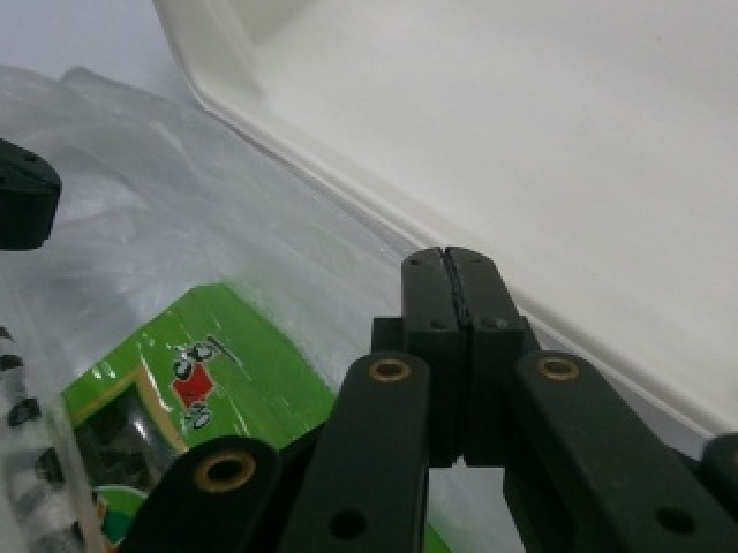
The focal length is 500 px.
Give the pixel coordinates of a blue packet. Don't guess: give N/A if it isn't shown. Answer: N/A
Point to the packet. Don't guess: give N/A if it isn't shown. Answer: <192, 369>
